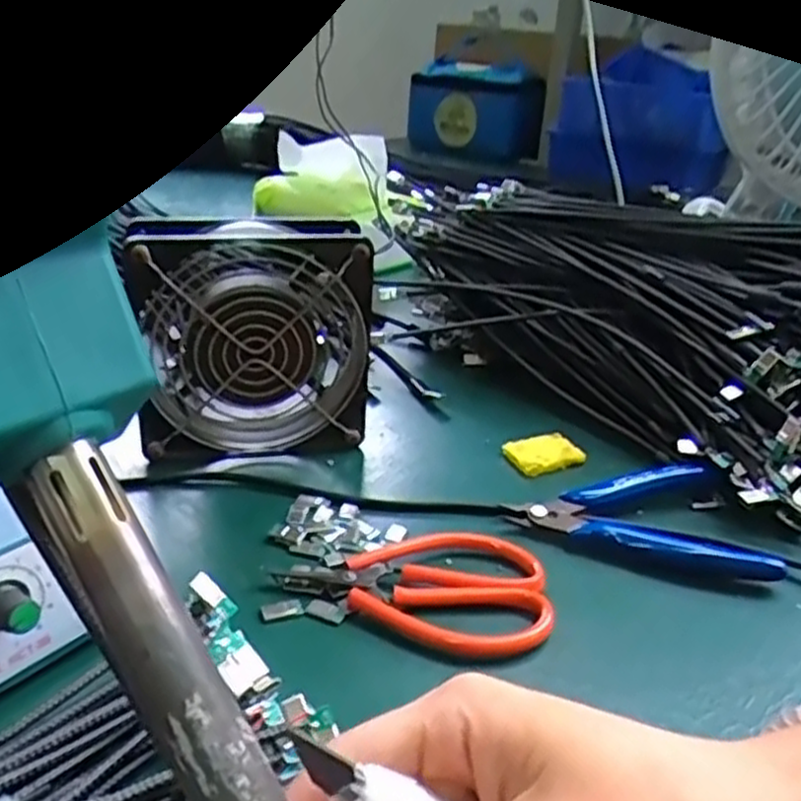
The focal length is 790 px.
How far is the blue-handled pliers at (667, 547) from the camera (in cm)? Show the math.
Edge pixels: (521, 506), (800, 568)
Physical size parallel to the image plane ~ 14.1 cm
Size in pixels = sqrt((800 - 521)**2 + (568 - 506)**2) = 286 px
Depth = focal length * physical size / size in pixels = 790 * 14.1 / 286 = 38.9 cm
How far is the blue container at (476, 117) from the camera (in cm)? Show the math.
Edge pixels: (408, 110), (543, 110)
Physical size parallel to the image plane ~ 22.6 cm
Size in pixels = 543 - 408 = 135 px
Depth = focal length * physical size / size in pixels = 790 * 22.6 / 135 = 132.3 cm
